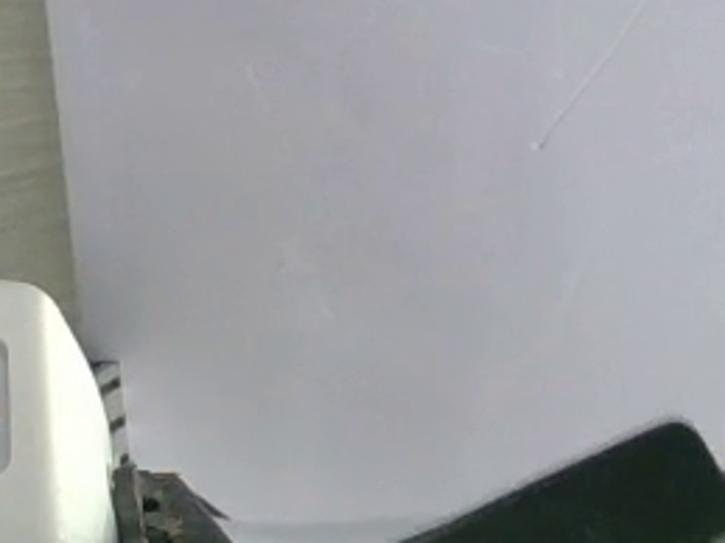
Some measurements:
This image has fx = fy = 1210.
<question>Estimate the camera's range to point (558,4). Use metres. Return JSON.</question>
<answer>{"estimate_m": 0.800}</answer>
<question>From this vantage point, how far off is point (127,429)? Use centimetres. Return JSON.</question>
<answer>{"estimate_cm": 88.1}</answer>
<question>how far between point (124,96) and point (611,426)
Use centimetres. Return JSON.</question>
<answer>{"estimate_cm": 39.0}</answer>
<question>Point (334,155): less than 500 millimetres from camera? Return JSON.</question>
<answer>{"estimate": false}</answer>
